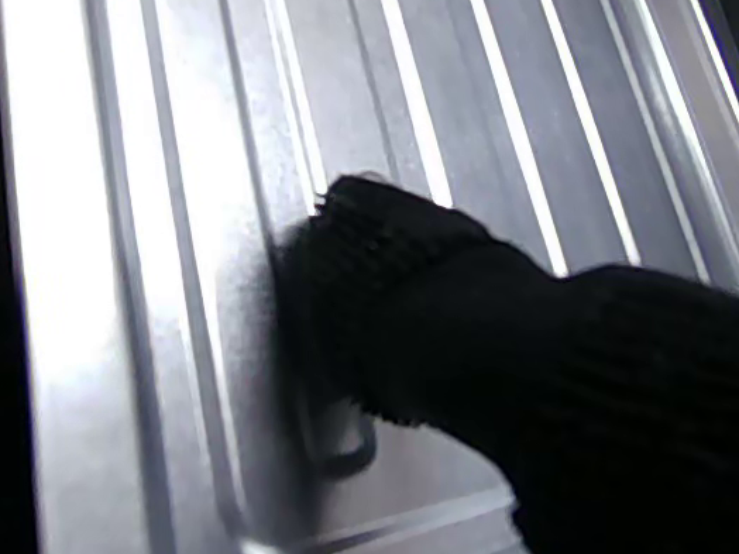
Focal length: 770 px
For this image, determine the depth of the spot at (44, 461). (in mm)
86 millimetres
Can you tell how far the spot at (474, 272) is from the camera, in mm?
90 millimetres
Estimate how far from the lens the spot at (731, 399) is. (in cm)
6.3 centimetres
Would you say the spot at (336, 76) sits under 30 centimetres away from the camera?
yep
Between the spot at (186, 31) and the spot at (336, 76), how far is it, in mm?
30 millimetres
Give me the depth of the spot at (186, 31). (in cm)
12.0 centimetres
